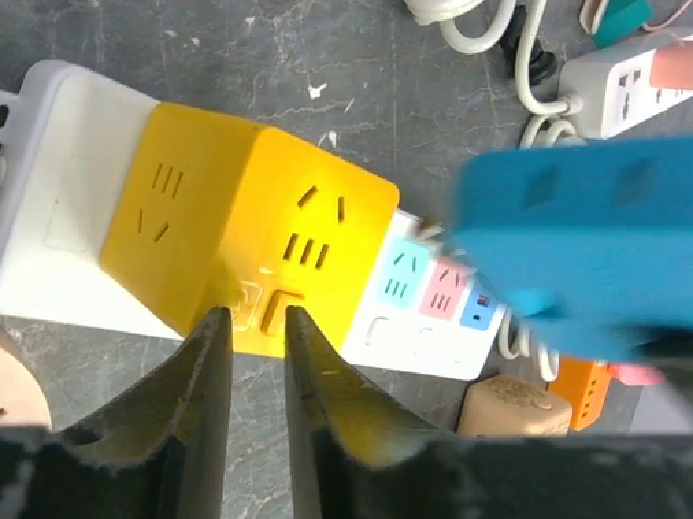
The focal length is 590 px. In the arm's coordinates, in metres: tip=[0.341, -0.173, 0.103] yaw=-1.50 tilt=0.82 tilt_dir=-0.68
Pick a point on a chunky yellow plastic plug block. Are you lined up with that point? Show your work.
Chunky yellow plastic plug block: at (249, 222)
Spot straight below the gripper: (239, 311)
Offset right in the picture ~ 0.004 m
Offset up in the picture ~ 0.024 m
Picture right, in the arm's axes = (cos(yaw), sin(yaw)) = (cos(-1.50), sin(-1.50)) = (0.071, -0.997)
Picture up, in the arm's axes = (-sin(yaw), cos(yaw)) = (0.997, 0.071)
Move = offset right * picture right + offset up * picture up = 0.004 * (0.071, -0.997) + 0.024 * (0.997, 0.071) = (0.024, -0.002) m
Goal = tip + move = (0.341, -0.173) + (0.024, -0.002) = (0.365, -0.175) m
Length of the move = sqrt(0.024**2 + (-0.002)**2) = 0.024 m
Lined up (within 0.02 m)? 0.024 >= 0.02, so no
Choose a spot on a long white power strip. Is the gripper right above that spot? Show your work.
Long white power strip: at (69, 123)
Spot straight below the gripper: (239, 311)
Offset right in the picture ~ -0.020 m
Offset up in the picture ~ 0.045 m
Picture right, in the arm's axes = (cos(yaw), sin(yaw)) = (cos(-1.50), sin(-1.50)) = (0.071, -0.997)
Picture up, in the arm's axes = (-sin(yaw), cos(yaw)) = (0.997, 0.071)
Move = offset right * picture right + offset up * picture up = -0.020 * (0.071, -0.997) + 0.045 * (0.997, 0.071) = (0.043, 0.023) m
Goal = tip + move = (0.341, -0.173) + (0.043, 0.023) = (0.384, -0.150) m
Length of the move = sqrt(0.043**2 + 0.023**2) = 0.049 m
Lined up (within 0.02 m)? 0.049 >= 0.02, so no
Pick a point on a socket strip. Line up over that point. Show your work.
Socket strip: at (604, 76)
Spot straight below the gripper: (239, 311)
Offset right in the picture ~ 0.316 m
Offset up in the picture ~ 0.049 m
Picture right, in the arm's axes = (cos(yaw), sin(yaw)) = (cos(-1.50), sin(-1.50)) = (0.071, -0.997)
Picture up, in the arm's axes = (-sin(yaw), cos(yaw)) = (0.997, 0.071)
Move = offset right * picture right + offset up * picture up = 0.316 * (0.071, -0.997) + 0.049 * (0.997, 0.071) = (0.071, -0.312) m
Goal = tip + move = (0.341, -0.173) + (0.071, -0.312) = (0.412, -0.485) m
Length of the move = sqrt(0.071**2 + (-0.312)**2) = 0.320 m
Already lined up (within 0.02 m)? 0.320 >= 0.02, so no
